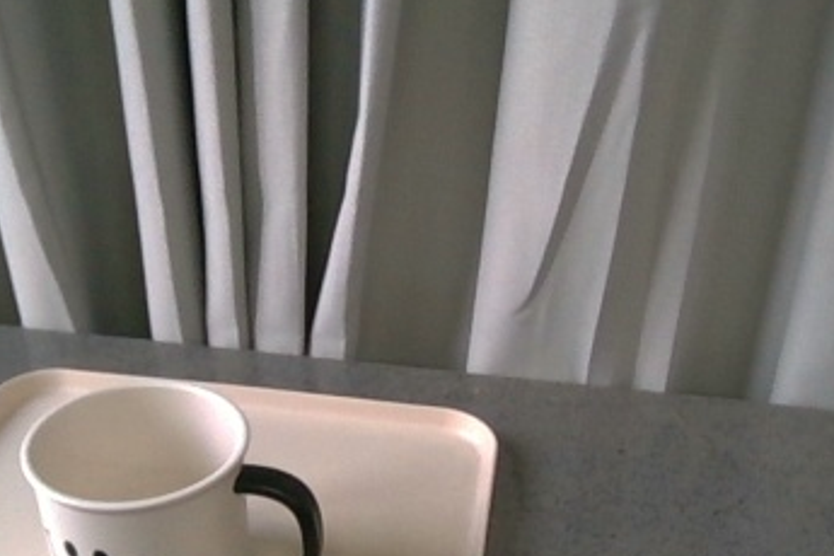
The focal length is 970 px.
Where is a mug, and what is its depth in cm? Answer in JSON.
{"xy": [136, 470], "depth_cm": 46.5}
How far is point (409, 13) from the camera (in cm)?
51.5
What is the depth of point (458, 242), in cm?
60.7
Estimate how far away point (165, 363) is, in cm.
64.5
